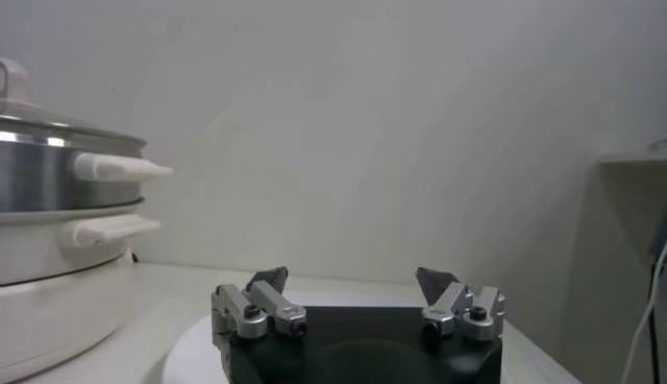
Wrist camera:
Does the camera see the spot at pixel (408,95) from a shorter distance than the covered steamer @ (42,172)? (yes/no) No.
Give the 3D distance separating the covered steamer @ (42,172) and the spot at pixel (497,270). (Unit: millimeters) ~715 mm.
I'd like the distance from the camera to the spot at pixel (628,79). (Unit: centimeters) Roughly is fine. ~66 cm.
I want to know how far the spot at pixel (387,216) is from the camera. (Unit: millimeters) ~676 mm.
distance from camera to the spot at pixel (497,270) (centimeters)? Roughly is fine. ~69 cm.
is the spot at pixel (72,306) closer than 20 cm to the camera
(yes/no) No.
